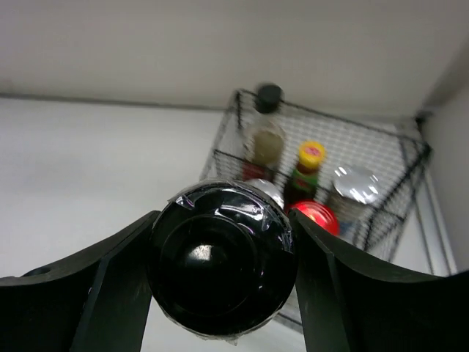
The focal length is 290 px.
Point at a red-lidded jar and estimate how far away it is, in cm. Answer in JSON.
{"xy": [319, 214], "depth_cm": 35.5}
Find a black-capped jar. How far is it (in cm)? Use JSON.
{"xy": [220, 268], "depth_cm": 10.6}
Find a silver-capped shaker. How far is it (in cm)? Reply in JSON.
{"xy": [355, 185], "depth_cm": 36.0}
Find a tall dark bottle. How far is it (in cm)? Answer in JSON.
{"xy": [265, 143], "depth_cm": 37.8}
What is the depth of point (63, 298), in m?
0.062
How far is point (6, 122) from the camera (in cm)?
71.0
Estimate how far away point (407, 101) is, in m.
0.642
